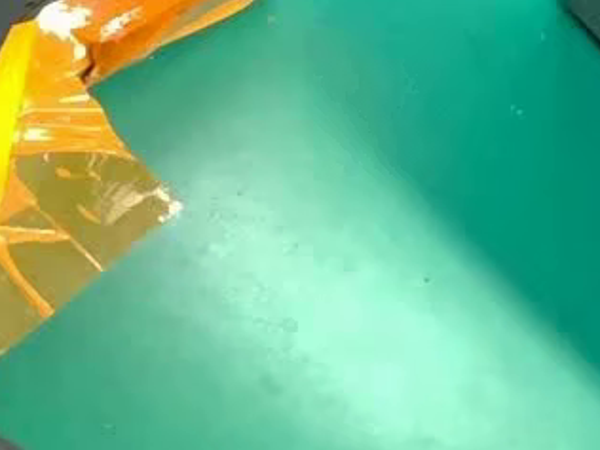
Checking: how far is the point at (300,46) from my camera right now? Give it in cm.
Answer:
31.7
Quick one: depth of the point at (587,445)? Give it in cm.
Answer:
32.2
Checking: how far is the point at (152,137) from my camera right now? Give it in cm.
Answer:
26.6
Is it the case that the point at (458,238) is closer to the camera than the point at (213,152)? True or false?
Answer:
False.
Need depth of the point at (137,103) from the camera. Give it in cm.
Answer:
26.8
distance from camera to the point at (168,101)? Give it in cm.
Answer:
27.4
Estimate, in the real 3D scene, the distance from the point at (458,238) to the point at (213,152). Give it in cm.
Answer:
10.8
